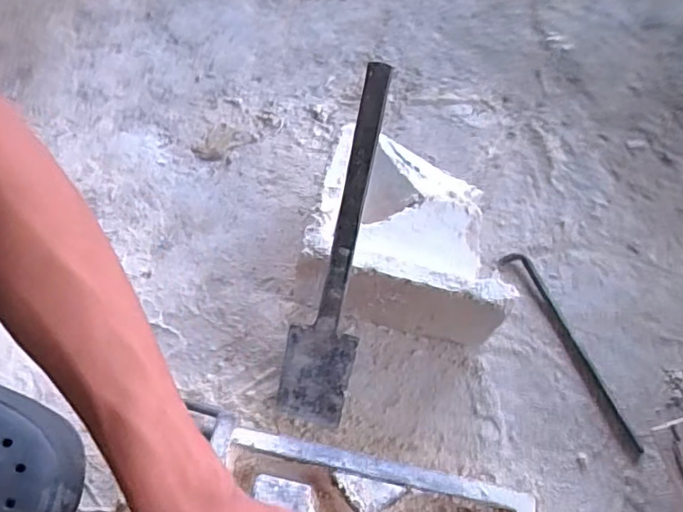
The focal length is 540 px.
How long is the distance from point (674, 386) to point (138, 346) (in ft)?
1.727

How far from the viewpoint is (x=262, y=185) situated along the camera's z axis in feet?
2.073

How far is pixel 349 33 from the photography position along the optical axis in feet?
2.593

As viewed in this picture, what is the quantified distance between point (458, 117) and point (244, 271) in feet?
1.210

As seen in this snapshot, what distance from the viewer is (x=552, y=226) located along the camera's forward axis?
2.123ft

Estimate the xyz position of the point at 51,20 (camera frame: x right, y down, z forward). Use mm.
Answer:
(-391, -318, 729)

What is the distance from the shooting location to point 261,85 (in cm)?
72.3

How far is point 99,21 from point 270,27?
0.236 meters

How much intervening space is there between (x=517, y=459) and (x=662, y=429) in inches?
5.13

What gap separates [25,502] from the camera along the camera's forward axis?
400 millimetres

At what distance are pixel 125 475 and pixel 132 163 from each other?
0.430 meters

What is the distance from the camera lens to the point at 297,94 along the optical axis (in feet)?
2.349

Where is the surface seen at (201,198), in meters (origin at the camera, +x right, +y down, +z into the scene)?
(-0.158, -0.065, 0.612)

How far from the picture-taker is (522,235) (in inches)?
24.98

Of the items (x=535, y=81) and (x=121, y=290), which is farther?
(x=535, y=81)

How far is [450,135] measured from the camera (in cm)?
71.2

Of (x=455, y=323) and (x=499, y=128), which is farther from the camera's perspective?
(x=499, y=128)

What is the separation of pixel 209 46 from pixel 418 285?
1.589 feet

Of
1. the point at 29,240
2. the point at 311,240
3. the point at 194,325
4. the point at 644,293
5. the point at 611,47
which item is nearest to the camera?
the point at 29,240

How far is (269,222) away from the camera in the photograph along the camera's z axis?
1.982 feet

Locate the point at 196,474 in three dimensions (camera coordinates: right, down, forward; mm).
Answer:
(-80, 121, 299)

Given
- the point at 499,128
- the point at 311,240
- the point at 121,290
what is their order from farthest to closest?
1. the point at 499,128
2. the point at 311,240
3. the point at 121,290

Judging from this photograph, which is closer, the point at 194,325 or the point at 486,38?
the point at 194,325
